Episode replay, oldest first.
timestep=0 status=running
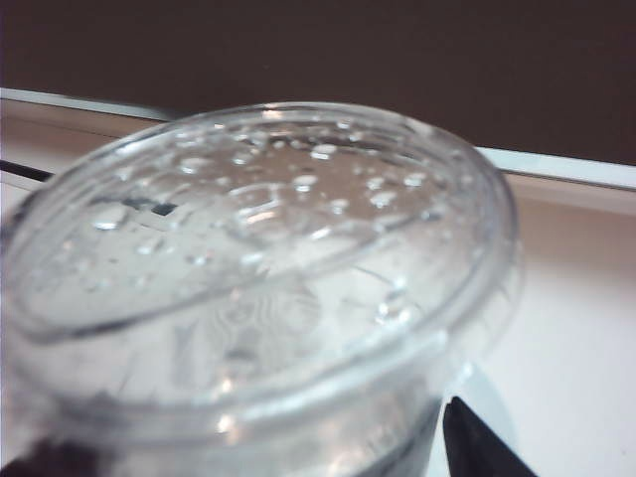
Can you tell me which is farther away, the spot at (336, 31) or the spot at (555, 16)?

The spot at (336, 31).

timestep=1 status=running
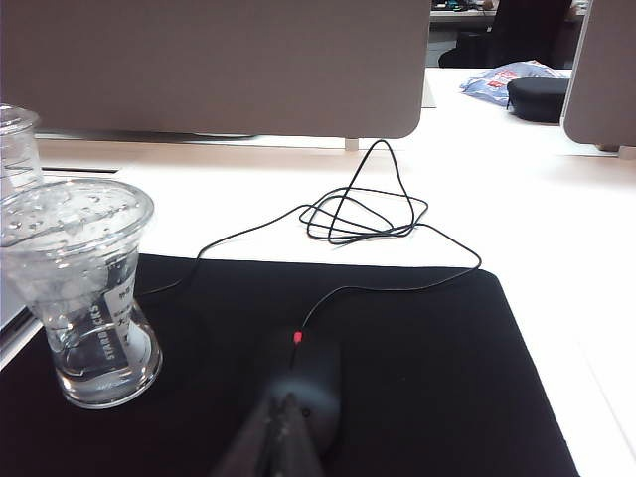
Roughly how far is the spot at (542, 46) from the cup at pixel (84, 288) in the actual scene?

115.4 inches.

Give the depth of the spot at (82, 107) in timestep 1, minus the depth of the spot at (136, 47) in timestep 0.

11.8 inches.

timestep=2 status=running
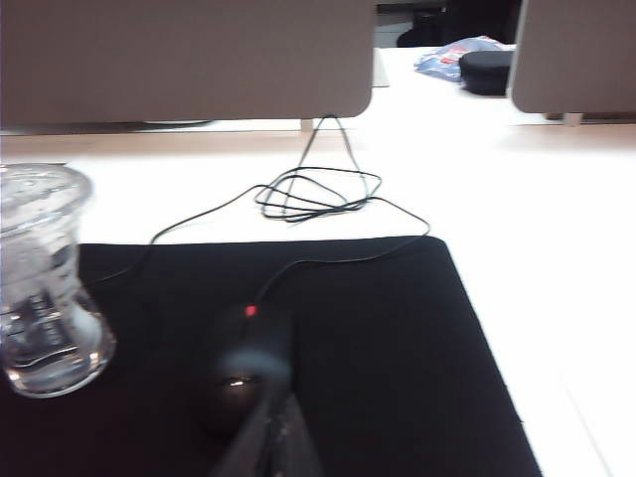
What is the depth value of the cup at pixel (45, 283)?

9.4 inches.

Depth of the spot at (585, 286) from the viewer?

14.0 inches.

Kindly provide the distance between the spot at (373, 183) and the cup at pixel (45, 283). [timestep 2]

14.6 inches.

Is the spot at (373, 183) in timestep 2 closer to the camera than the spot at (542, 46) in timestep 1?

Yes.

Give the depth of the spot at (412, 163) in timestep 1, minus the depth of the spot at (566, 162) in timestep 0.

13.0 inches.

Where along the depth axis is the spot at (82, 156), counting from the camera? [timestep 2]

25.4 inches.

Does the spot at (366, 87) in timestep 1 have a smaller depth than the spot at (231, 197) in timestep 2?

No.

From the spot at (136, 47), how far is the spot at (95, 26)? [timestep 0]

2.0 inches.

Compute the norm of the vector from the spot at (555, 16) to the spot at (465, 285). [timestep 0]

6.2 inches.

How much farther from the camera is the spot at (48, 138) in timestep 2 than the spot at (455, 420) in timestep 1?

17.8 inches.

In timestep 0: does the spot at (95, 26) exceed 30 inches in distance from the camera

No.

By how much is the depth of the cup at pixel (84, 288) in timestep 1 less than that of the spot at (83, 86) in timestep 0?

11.0 inches.

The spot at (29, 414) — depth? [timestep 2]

10.5 inches.

